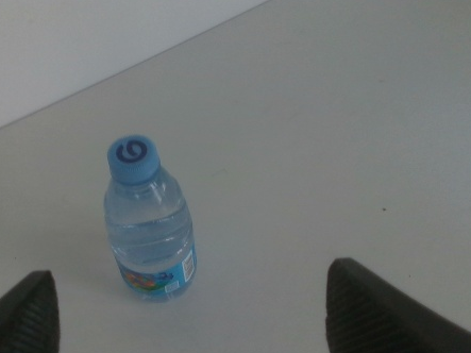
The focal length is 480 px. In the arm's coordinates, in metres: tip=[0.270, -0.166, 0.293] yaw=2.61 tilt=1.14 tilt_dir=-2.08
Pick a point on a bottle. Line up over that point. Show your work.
Bottle: at (149, 224)
Where the gripper would land: below the image
Error right in the image ~ -0.035 m
Error up in the image ~ 0.141 m
Image right, in the arm's axes = (cos(yaw), sin(yaw)) = (cos(2.61), sin(2.61)) = (-0.862, 0.507)
Image up, in the arm's axes = (-sin(yaw), cos(yaw)) = (-0.507, -0.862)
Move = error right * image right + error up * image up = -0.035 * (-0.862, 0.507) + 0.141 * (-0.507, -0.862) = (-0.041, -0.139) m
New position = tip + move = (0.270, -0.166) + (-0.041, -0.139) = (0.229, -0.305) m
Distance to move = sqrt((-0.041)**2 + (-0.139)**2) = 0.145 m
Lined up before moving (within 0.02 m)? 0.145 >= 0.02, so no
